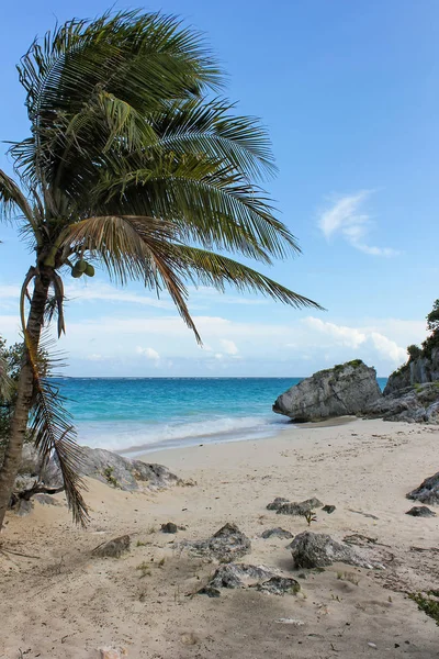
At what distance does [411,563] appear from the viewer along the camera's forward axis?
5.49 metres

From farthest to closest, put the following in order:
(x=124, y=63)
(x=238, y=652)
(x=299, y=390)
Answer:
(x=299, y=390) → (x=124, y=63) → (x=238, y=652)

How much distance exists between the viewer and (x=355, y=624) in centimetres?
403

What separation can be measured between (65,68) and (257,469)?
32.6ft

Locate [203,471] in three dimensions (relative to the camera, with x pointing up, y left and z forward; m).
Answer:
(-3.56, 0.40, 12.35)

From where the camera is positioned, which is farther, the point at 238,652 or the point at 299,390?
the point at 299,390

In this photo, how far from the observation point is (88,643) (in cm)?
382

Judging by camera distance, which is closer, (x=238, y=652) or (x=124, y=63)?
(x=238, y=652)

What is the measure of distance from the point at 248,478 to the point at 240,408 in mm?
29167

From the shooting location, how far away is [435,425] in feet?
61.5

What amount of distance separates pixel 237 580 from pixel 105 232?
350cm

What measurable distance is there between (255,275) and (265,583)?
304 cm

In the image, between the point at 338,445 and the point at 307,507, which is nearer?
the point at 307,507

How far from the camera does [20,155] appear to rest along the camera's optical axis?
5652 millimetres

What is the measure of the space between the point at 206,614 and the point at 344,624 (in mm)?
1147

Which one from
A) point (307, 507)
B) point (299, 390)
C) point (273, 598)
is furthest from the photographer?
point (299, 390)

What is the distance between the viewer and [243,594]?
14.9ft

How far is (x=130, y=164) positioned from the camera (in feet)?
19.4

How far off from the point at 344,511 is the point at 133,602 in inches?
174

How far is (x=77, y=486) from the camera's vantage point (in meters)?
5.54

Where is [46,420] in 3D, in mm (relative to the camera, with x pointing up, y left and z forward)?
(-956, 1824, 5207)

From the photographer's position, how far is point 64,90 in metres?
5.52

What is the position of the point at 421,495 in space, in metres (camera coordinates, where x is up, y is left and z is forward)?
(-2.89, -3.52, 8.59)
